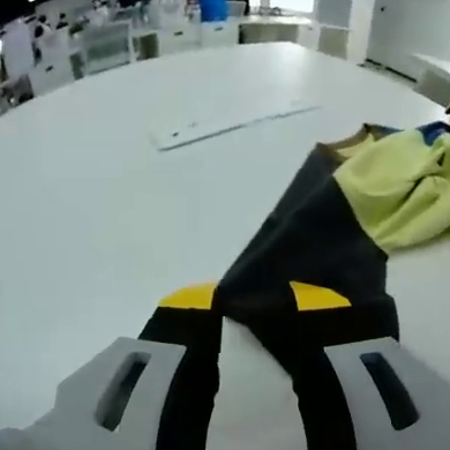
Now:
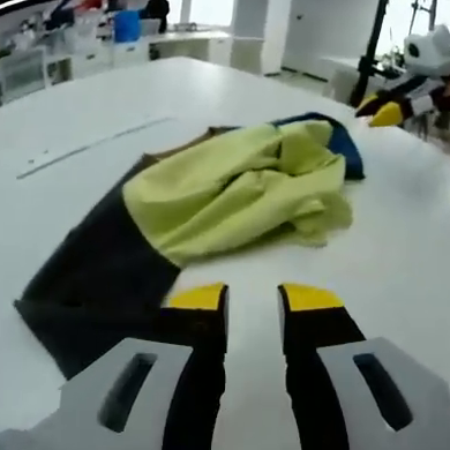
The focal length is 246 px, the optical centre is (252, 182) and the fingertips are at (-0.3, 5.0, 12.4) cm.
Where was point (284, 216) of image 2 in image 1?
out of view
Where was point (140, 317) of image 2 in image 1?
[372, 303]
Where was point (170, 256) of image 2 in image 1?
[383, 246]
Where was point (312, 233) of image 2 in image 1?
out of view
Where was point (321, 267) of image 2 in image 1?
out of view
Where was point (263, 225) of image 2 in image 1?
[443, 224]
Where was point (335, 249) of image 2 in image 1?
out of view
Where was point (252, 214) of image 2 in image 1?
[436, 214]
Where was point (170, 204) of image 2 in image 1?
[383, 199]
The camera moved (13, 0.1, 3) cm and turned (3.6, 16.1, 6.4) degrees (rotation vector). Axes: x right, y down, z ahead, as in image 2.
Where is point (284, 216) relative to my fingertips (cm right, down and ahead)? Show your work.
In image 1: out of view, so can't triangulate
Estimated depth ≈ 21.2 cm
Right of the camera = (x − centre x) × depth ÷ focal length = (284 − 252) × 21.2 ÷ 246 = 2.8 cm
Down from the camera = (y − centre y) × depth ÷ focal length = (216 − 182) × 21.2 ÷ 246 = 2.9 cm
From the fingertips = (right, down, depth) − fingertips = (2.8, 2.9, 21.2) − (-0.3, 5.0, 12.4) = (3.1, -2.1, 8.8) cm
Between the fingers? no
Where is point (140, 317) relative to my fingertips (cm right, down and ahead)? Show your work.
In image 1: (372, 303)
Lens distortion: too large to triangulate
Estimated depth ≈ 13.5 cm
Right of the camera ≈ -7.6 cm
Down from the camera ≈ 9.1 cm
From the fingertips = (right, down, depth) − fingertips = (-7.6, 9.1, 13.5) − (-0.3, 5.0, 12.4) = (-7.3, 4.1, 1.1) cm
Between the fingers? no
